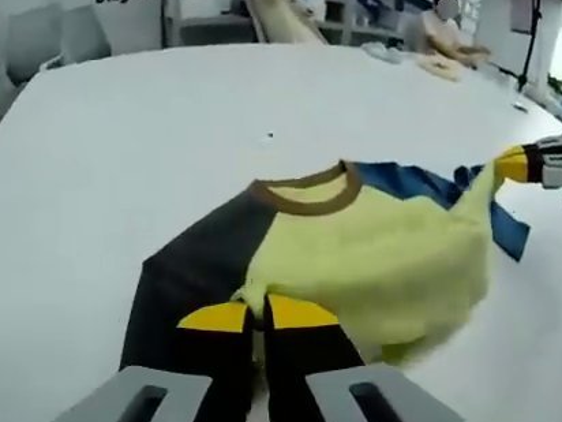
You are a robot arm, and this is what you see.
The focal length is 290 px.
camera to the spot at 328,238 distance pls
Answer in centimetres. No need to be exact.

That's 27 cm.

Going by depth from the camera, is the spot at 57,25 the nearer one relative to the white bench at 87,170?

Nope.

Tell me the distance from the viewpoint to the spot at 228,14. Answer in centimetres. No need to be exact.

Depth: 191 cm.

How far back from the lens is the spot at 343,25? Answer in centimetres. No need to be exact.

I'd estimate 209 cm.

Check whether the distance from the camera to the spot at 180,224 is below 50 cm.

Yep.

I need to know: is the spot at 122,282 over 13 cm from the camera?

Yep.

